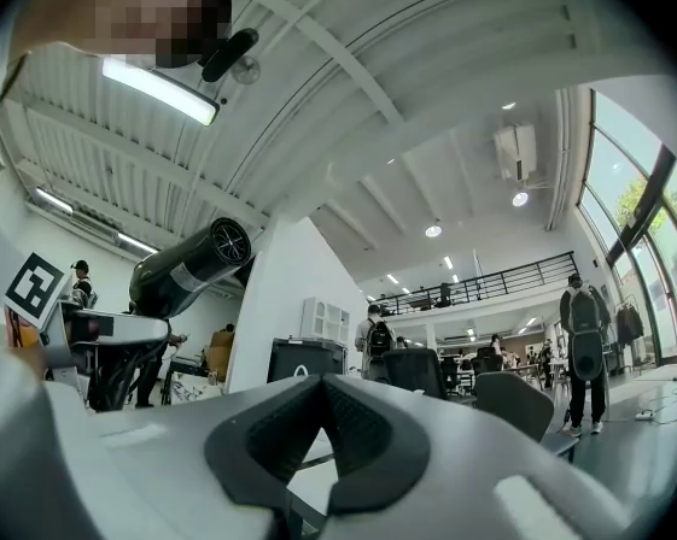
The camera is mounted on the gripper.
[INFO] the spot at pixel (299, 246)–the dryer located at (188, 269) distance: 3.27 metres
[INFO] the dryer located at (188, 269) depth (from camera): 0.14 metres
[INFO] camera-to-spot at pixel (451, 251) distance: 6.29 metres
